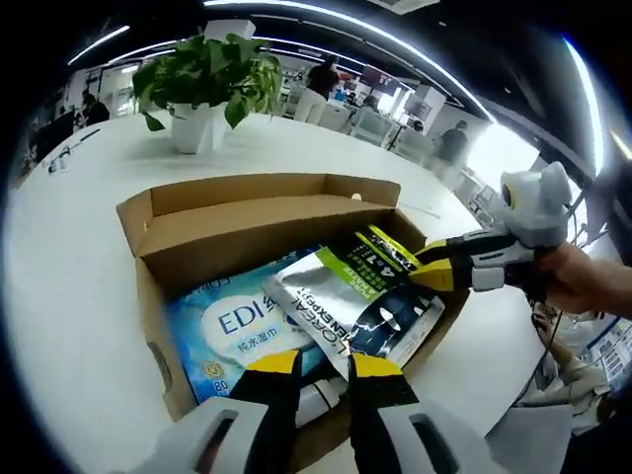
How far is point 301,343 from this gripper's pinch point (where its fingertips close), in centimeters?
3.6

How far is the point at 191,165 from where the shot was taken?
0.335 meters

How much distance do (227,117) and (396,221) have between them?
0.336 meters

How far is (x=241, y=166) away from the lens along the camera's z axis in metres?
0.384

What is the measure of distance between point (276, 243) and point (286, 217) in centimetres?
2.5

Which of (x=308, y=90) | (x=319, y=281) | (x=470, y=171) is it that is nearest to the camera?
(x=319, y=281)

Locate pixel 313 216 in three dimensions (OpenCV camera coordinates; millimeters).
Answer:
(-11, -37, 190)

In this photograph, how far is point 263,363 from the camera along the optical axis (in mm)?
85

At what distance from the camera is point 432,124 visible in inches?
163.30

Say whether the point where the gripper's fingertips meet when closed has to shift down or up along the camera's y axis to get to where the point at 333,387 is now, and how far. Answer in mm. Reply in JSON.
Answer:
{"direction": "down", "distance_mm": 59}

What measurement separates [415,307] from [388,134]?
110.16 inches

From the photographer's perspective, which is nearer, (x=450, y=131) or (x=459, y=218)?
(x=459, y=218)

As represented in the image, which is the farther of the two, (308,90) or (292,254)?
(308,90)

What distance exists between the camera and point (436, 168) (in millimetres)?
2778

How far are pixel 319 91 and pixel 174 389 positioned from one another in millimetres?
2729

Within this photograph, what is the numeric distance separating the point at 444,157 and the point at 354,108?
5.187 feet

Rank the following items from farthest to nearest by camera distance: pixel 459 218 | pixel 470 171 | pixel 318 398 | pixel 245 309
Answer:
pixel 470 171 → pixel 459 218 → pixel 245 309 → pixel 318 398

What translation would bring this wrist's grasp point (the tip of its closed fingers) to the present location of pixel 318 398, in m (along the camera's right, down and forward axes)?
(-0.003, 0.061, 0.012)

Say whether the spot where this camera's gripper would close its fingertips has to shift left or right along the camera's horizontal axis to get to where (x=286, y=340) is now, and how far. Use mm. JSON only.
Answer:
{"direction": "left", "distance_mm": 27}

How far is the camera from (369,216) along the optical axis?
24.6cm

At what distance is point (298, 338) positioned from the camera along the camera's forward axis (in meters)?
0.153

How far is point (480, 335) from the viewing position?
11.63 inches

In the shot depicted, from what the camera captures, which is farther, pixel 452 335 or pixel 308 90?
pixel 308 90

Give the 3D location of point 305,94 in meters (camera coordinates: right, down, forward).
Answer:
(-0.236, -1.942, 1.921)

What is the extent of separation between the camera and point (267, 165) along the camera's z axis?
1.380 feet

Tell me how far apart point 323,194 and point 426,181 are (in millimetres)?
718

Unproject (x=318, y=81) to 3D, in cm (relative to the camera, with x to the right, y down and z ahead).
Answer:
(-8.0, -203.1, 177.3)
